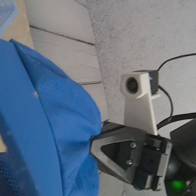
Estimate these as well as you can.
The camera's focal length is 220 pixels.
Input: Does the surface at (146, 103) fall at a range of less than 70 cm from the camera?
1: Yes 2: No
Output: 1
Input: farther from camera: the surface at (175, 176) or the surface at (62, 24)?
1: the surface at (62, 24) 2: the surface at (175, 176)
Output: 1
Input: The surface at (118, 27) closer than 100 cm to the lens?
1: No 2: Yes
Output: 2
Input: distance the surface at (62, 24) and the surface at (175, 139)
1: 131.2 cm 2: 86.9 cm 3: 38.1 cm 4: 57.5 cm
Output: 4
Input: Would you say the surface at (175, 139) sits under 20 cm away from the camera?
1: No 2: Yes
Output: 1
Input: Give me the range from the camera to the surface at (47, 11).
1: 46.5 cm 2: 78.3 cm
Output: 2
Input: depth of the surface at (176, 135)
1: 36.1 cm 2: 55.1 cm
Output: 1
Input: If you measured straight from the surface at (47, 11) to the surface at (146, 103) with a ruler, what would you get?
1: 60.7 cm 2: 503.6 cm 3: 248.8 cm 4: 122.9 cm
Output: 1
